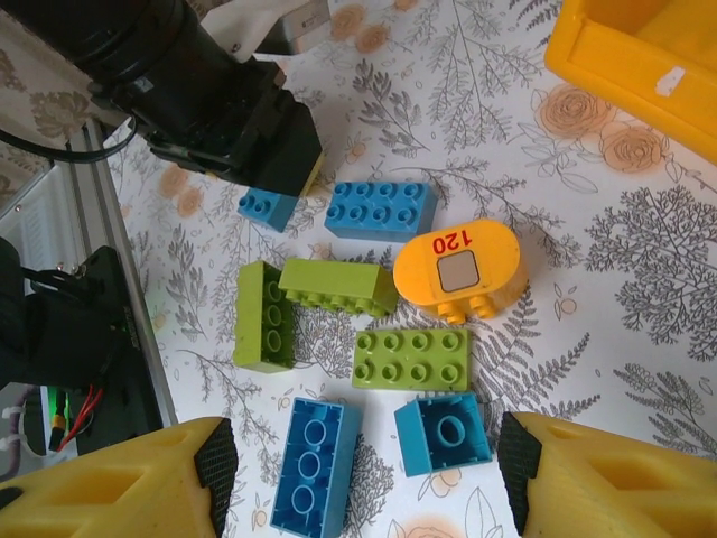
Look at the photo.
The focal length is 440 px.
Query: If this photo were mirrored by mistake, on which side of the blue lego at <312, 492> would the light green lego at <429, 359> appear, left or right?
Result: Left.
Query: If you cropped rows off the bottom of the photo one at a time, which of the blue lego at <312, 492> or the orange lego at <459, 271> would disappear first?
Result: The blue lego.
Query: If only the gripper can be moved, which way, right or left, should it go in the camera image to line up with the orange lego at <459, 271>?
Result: Right.
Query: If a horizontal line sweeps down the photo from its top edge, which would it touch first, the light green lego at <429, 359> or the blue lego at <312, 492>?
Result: The light green lego.
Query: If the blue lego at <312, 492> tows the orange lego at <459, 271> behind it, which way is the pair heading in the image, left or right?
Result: Left.
